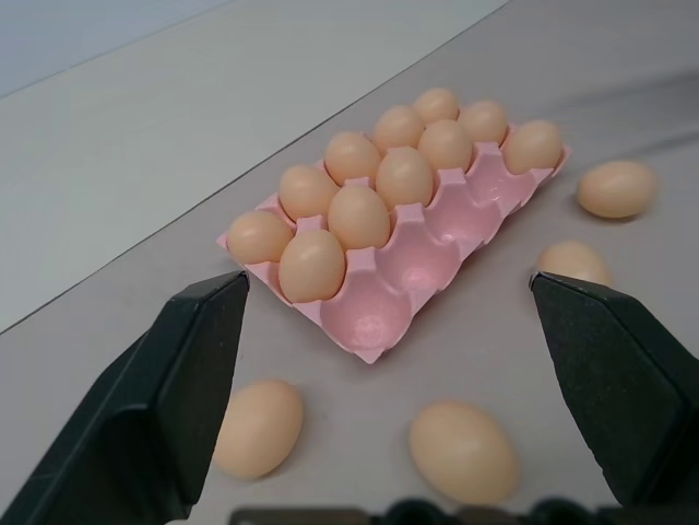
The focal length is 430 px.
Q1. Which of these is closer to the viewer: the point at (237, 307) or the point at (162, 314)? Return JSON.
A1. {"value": "point at (162, 314)"}

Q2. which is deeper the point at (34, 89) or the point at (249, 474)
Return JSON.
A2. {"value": "point at (34, 89)"}

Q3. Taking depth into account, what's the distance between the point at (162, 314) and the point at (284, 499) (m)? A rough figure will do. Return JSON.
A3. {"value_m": 0.16}

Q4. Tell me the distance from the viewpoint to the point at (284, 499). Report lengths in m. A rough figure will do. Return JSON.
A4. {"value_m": 0.19}

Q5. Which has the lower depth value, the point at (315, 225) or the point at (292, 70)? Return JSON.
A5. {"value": "point at (315, 225)"}

